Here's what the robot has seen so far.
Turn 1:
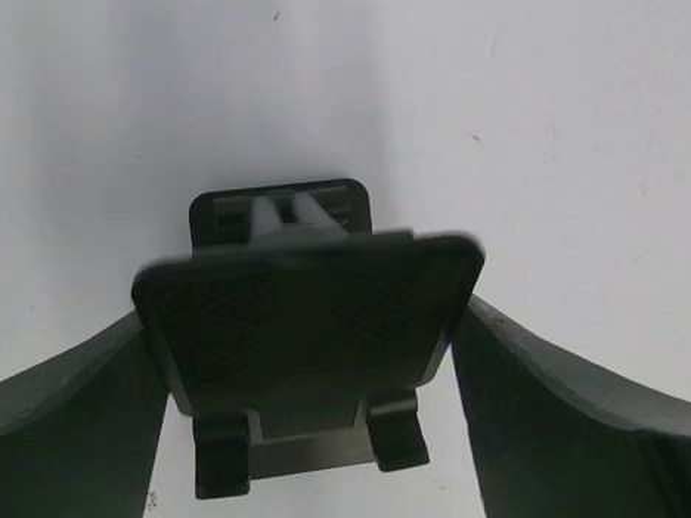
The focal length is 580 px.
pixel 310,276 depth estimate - 0.11 meters
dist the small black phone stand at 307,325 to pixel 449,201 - 0.13 meters
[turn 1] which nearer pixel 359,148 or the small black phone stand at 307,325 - The small black phone stand at 307,325
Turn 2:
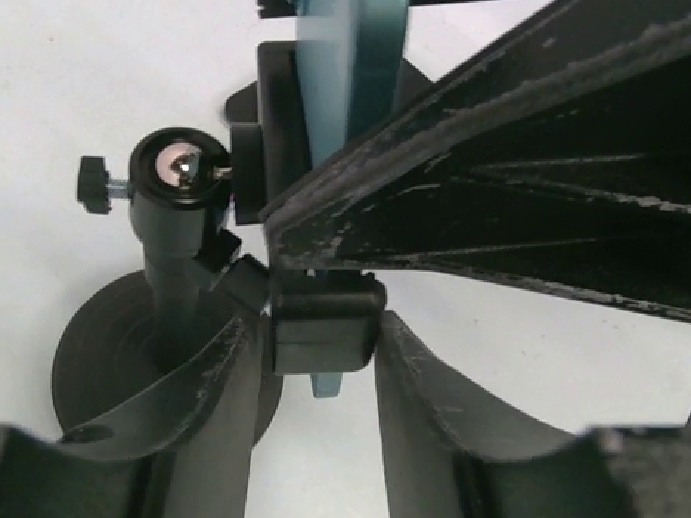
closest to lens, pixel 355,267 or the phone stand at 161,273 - Pixel 355,267
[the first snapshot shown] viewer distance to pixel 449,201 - 0.24 meters
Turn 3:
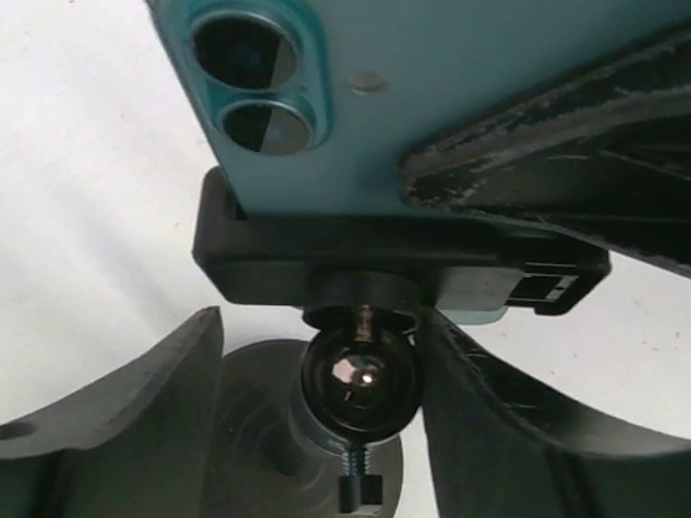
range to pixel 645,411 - 0.33 meters
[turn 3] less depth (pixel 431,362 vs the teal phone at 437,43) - The teal phone at 437,43
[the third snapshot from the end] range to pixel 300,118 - 0.23 meters
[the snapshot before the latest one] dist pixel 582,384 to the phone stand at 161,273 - 0.25 meters
